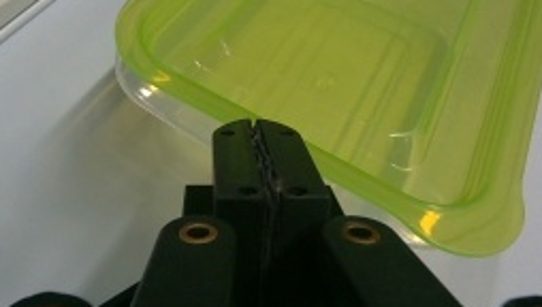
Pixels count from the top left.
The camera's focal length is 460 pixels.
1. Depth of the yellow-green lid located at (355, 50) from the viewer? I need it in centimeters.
20.7 centimeters.
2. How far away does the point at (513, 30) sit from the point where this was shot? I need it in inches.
8.9 inches.
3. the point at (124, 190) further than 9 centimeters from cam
Yes.
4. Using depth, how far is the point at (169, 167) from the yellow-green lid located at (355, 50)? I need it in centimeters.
10.0 centimeters.
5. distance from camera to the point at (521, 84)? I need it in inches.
7.8 inches.
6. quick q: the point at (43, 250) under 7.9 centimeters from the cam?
No.
